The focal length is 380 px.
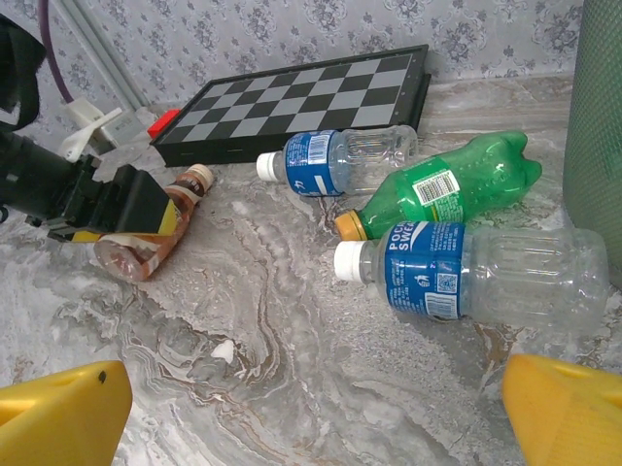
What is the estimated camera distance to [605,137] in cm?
20.0

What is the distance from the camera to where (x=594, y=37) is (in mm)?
190

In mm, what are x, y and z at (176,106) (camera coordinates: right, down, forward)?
(-262, -245, 727)

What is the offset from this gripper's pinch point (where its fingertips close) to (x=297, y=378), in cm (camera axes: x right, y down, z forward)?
(-1.1, 6.7, 17.4)

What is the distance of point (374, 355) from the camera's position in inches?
10.31

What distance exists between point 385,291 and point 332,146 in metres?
0.160

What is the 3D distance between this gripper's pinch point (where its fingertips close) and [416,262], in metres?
0.154

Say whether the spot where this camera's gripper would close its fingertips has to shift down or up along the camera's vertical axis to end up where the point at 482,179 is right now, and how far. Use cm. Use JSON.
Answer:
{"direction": "up", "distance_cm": 7.6}

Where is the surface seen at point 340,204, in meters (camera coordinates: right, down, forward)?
(0.028, -0.029, 0.382)

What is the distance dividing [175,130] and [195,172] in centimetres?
12.1

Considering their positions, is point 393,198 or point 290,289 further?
point 290,289

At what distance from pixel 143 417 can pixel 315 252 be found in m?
0.188

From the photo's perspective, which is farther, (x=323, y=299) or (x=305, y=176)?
(x=305, y=176)

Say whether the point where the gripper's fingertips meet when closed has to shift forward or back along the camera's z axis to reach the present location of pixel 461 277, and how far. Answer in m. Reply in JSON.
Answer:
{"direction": "forward", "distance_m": 0.130}

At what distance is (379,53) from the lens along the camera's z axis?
509 mm

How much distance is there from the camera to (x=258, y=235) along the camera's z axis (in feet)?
1.273

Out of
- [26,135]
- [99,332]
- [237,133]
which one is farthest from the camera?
[26,135]

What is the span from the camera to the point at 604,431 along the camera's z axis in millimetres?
63

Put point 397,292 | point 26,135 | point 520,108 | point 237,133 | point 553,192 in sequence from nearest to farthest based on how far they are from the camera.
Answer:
point 397,292
point 553,192
point 520,108
point 237,133
point 26,135

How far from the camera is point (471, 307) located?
227 mm

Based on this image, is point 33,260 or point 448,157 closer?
point 448,157

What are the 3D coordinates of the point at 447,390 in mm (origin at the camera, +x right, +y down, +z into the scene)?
(83, 97, 233)

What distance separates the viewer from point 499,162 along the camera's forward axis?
0.280 meters

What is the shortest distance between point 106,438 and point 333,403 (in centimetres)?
18.6

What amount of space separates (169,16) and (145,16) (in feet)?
0.185

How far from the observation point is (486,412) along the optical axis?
0.218 m

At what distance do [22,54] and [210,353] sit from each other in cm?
26.2
